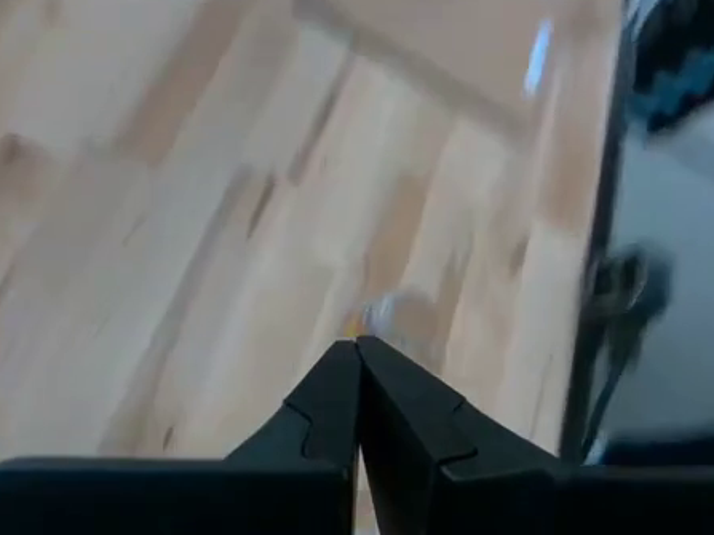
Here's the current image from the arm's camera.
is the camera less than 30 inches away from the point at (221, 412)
Yes.
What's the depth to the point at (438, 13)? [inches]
17.8 inches.
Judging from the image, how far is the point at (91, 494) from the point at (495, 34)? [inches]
20.1 inches.
